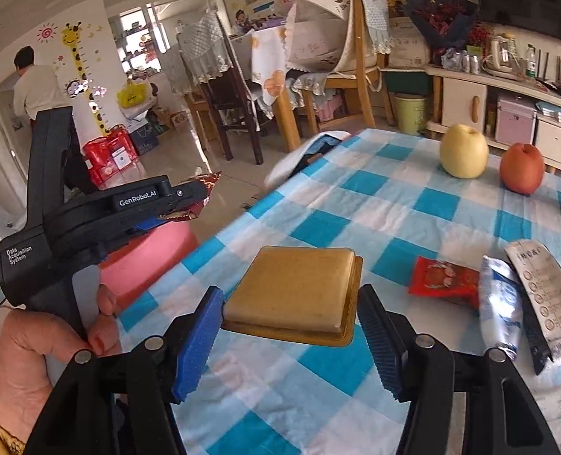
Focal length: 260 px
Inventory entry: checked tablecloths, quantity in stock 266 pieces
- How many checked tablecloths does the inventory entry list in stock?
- 266 pieces
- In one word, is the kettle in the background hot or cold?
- Unknown
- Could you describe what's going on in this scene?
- A hand holds a black gripper device over a table with a checked cloth, and a tan square packet sits between the gripper's jaws. Two round fruits and several shiny packets are also on the table. Behind it is a home interior with chairs, a giraffe decoration on the wall and a person facing away.
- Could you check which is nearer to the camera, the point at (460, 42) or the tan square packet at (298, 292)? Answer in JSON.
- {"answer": "tan square packet at (298, 292)"}
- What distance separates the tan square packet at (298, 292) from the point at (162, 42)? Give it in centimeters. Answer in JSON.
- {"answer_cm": 468.9}
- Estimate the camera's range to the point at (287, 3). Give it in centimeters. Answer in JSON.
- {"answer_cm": 111.4}
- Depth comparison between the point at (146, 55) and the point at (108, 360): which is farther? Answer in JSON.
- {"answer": "point at (146, 55)"}
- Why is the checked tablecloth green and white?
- It's blue and white, not green.
